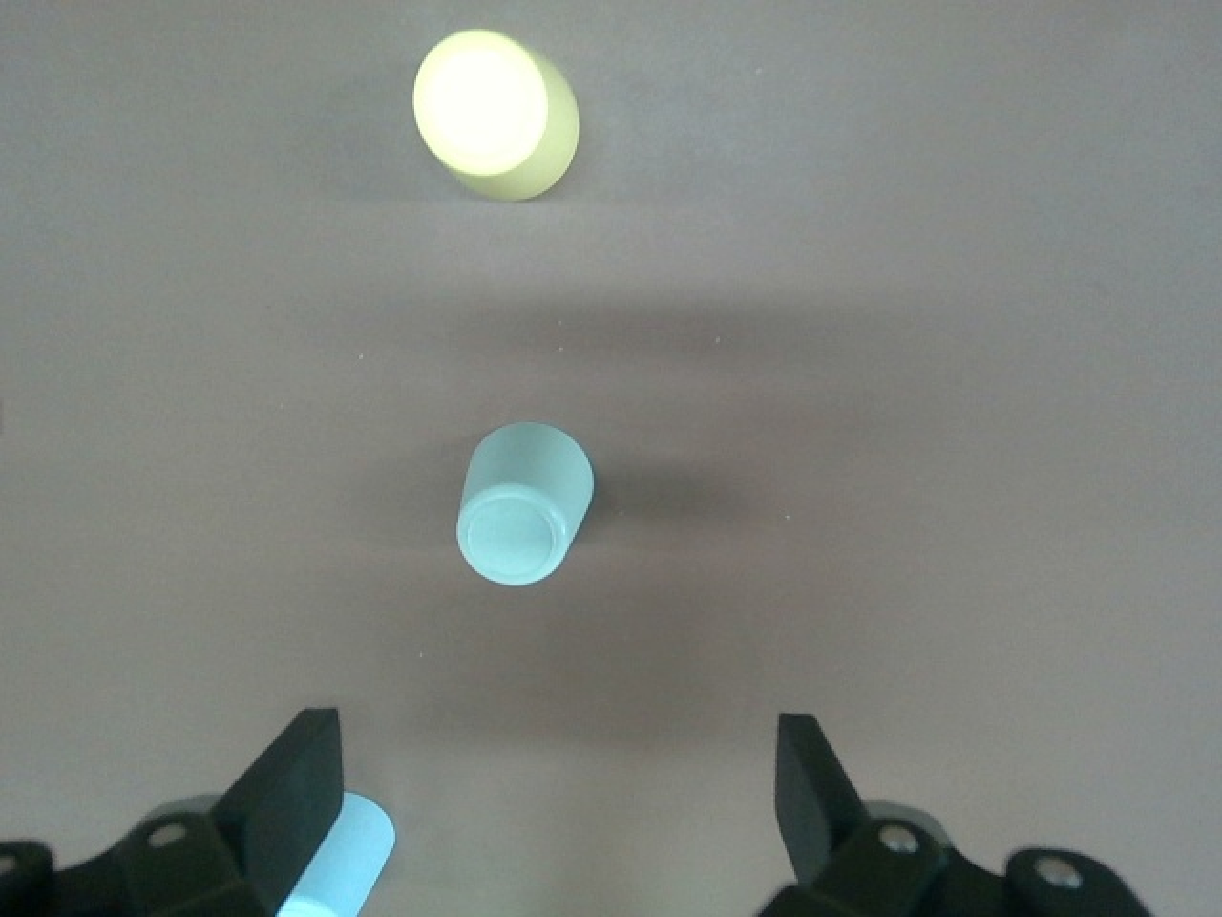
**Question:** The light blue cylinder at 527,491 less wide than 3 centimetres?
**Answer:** No

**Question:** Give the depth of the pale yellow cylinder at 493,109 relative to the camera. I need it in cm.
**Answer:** Approx. 30.6 centimetres

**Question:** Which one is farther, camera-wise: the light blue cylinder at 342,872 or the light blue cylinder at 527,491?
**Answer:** The light blue cylinder at 342,872

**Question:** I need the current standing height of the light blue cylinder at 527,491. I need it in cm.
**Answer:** Approx. 8.3 centimetres

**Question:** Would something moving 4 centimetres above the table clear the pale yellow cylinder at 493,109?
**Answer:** No

